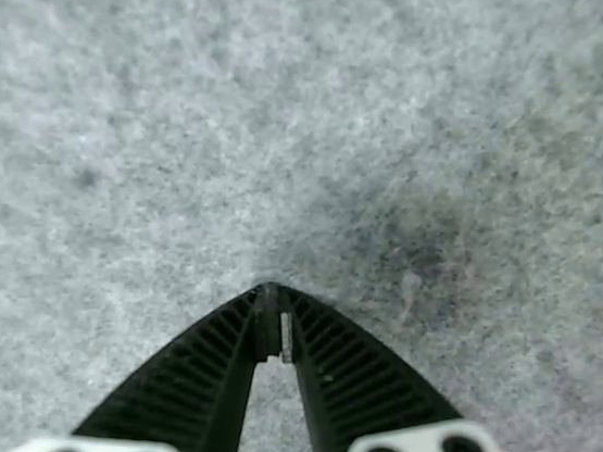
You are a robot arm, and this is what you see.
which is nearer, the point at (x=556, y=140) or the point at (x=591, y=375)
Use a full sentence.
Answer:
Of the point at (x=556, y=140) and the point at (x=591, y=375), nearest the camera position is the point at (x=556, y=140).
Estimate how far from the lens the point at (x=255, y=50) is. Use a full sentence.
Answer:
The camera is separated from the point at (x=255, y=50) by 0.098 m.
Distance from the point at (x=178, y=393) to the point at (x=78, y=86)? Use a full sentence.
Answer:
From the point at (x=78, y=86) to the point at (x=178, y=393) it is 0.064 m.
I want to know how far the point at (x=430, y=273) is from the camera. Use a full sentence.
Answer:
The point at (x=430, y=273) is at a depth of 0.119 m.
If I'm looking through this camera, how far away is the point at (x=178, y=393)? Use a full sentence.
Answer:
Measured from the camera, the point at (x=178, y=393) is 0.090 m away.
